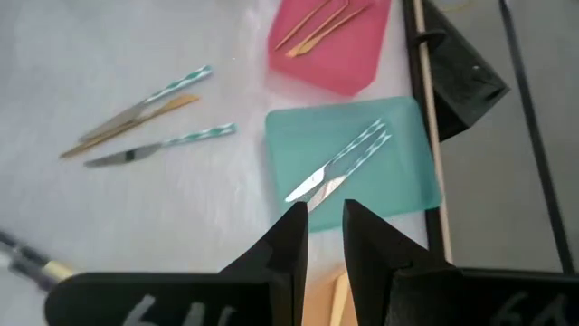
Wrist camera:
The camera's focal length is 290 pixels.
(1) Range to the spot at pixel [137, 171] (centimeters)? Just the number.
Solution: 45.1
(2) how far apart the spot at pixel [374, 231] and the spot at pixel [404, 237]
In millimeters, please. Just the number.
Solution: 8
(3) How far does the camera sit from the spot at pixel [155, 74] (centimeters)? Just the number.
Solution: 49.1
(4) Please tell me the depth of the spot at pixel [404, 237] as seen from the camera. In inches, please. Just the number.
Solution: 3.0
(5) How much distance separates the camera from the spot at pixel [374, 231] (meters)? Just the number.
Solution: 0.081
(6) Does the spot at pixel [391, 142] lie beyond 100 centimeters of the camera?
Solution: Nope.
